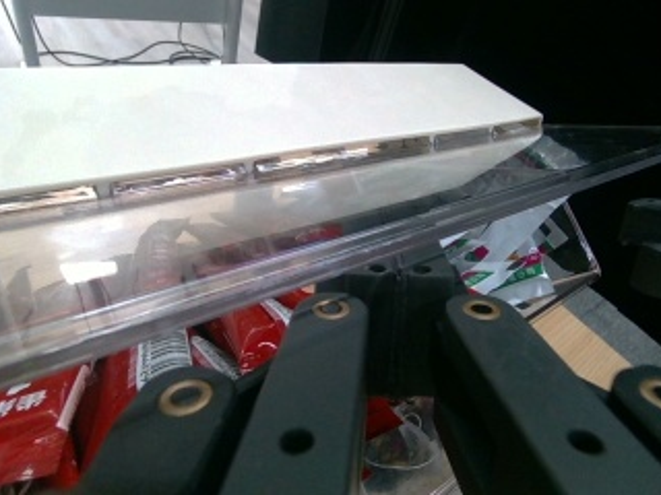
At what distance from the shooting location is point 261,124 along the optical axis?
17.1 centimetres

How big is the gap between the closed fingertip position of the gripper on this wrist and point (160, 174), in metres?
0.070

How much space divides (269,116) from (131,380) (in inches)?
4.39

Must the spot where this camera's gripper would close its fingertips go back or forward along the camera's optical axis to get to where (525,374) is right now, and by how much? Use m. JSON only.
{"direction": "back", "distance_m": 0.048}

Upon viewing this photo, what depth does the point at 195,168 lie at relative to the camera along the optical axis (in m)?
0.143

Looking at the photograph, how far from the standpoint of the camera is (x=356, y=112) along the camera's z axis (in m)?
0.197

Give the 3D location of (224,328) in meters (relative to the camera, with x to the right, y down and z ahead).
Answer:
(-0.030, 0.023, 0.130)

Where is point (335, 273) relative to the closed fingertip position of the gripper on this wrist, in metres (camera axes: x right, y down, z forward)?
(-0.009, 0.010, -0.020)

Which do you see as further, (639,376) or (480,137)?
(480,137)

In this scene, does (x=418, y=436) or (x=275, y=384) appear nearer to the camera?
(x=275, y=384)

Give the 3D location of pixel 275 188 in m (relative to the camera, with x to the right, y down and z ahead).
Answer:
(-0.019, -0.021, 0.158)

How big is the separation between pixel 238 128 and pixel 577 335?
0.482 m

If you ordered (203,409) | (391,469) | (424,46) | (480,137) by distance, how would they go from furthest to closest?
(424,46), (391,469), (480,137), (203,409)

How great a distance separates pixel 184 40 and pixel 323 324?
2.568m

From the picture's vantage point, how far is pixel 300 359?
0.213ft

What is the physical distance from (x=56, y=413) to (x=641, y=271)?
220 millimetres

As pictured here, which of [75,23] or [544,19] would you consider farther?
[75,23]

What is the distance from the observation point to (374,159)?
7.59 inches

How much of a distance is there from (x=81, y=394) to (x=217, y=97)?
4.66 inches

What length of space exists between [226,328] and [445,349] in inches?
2.78

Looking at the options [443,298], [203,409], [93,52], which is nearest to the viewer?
[203,409]

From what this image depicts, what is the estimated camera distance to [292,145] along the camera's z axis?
166mm

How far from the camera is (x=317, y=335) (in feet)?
0.233

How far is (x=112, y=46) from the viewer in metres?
2.088

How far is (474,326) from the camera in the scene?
2.79 inches

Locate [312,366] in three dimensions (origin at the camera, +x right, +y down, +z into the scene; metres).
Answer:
(-0.002, 0.017, 0.063)

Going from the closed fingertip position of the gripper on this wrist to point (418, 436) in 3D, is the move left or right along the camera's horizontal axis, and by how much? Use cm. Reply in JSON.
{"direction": "right", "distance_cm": 4.6}
